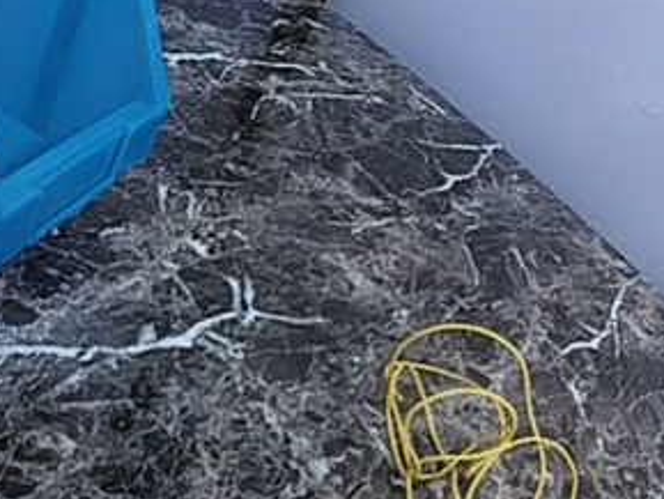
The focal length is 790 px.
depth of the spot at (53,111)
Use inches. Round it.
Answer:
Approximately 16 inches.
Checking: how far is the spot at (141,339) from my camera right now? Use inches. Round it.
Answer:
Approximately 13 inches.
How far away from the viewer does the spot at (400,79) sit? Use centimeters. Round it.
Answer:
Approximately 72 centimeters.
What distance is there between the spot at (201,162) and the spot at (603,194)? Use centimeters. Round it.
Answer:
Approximately 43 centimeters.
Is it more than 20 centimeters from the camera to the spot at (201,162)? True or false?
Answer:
True.
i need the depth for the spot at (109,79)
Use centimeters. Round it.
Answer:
Approximately 38 centimeters.
